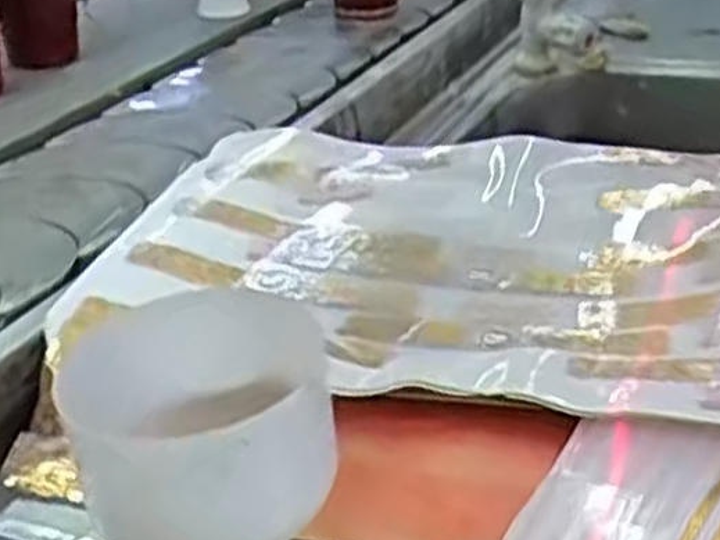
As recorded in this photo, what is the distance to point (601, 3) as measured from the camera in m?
1.26

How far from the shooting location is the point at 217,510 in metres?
0.44

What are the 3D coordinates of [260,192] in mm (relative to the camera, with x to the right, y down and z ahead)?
(-75, -59, 791)

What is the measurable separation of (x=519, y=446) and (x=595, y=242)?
0.23 m

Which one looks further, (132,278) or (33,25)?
(33,25)

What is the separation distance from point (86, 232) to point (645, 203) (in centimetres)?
40.1

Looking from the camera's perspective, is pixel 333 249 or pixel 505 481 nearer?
pixel 505 481

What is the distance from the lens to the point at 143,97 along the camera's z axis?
1003 mm

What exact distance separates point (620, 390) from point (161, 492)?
0.772 ft

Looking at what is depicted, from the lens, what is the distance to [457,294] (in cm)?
66.3

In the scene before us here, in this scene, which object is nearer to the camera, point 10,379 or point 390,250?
point 10,379

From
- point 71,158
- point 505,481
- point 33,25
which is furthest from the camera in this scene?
point 33,25

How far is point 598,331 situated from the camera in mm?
610

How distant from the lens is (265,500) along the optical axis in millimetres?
444

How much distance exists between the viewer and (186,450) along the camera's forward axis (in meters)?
0.43

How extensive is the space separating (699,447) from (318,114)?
1.682ft

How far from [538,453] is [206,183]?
1.221 ft

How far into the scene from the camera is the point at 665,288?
0.64 m

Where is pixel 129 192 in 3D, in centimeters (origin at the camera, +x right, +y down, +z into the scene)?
(-18.1, -6.1, 82.2)

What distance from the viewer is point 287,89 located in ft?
3.38

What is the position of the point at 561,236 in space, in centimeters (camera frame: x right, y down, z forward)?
(13.9, -2.3, 72.1)

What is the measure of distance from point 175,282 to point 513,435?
252 mm

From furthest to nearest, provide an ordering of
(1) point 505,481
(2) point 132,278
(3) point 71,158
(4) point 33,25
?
(4) point 33,25 > (3) point 71,158 > (2) point 132,278 > (1) point 505,481
